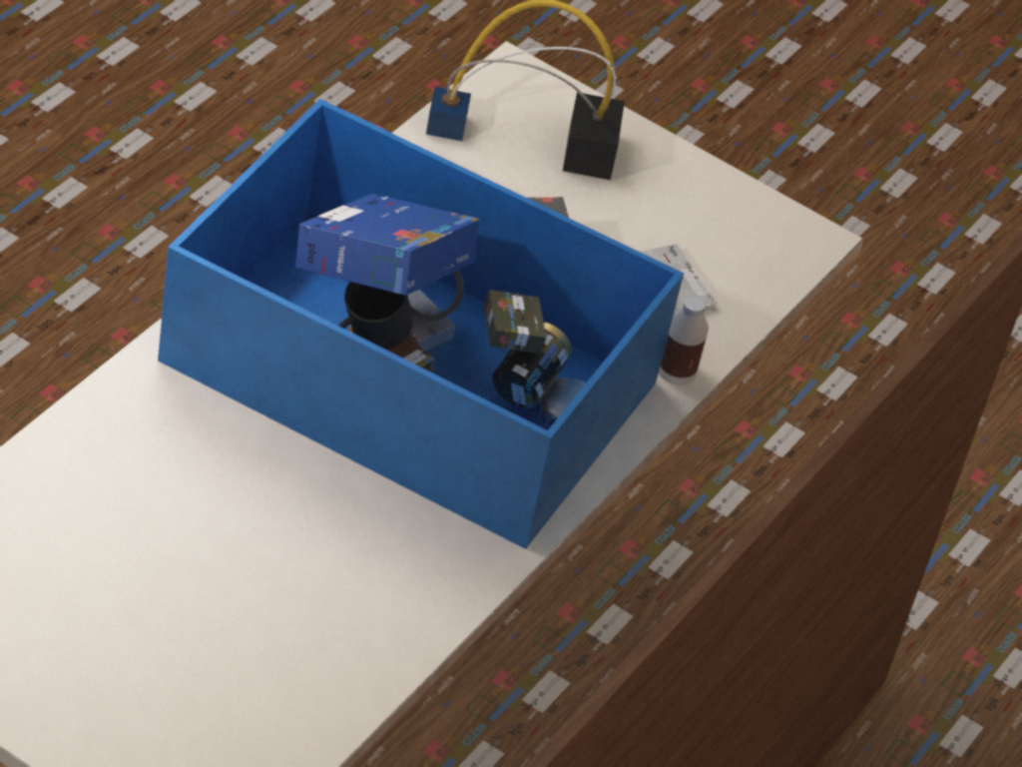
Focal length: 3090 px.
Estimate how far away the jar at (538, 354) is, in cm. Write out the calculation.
Physical size: about 12.3 cm
Edge pixels: (507, 399), (557, 329)
Apparent size = sqrt((557 - 507)^2 + (399 - 329)^2) = 86 px
Depth = focal length * physical size / apparent size = 3090 * 12.3 / 86 = 441.9 cm
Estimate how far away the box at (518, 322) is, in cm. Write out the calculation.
Physical size: about 8.3 cm
Edge pixels: (485, 317), (543, 326)
Apparent size = sqrt((543 - 485)^2 + (326 - 317)^2) = 59 px
Depth = focal length * physical size / apparent size = 3090 * 8.3 / 59 = 434.7 cm
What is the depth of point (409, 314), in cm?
432.8
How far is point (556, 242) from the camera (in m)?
4.411
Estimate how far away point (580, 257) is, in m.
4.405
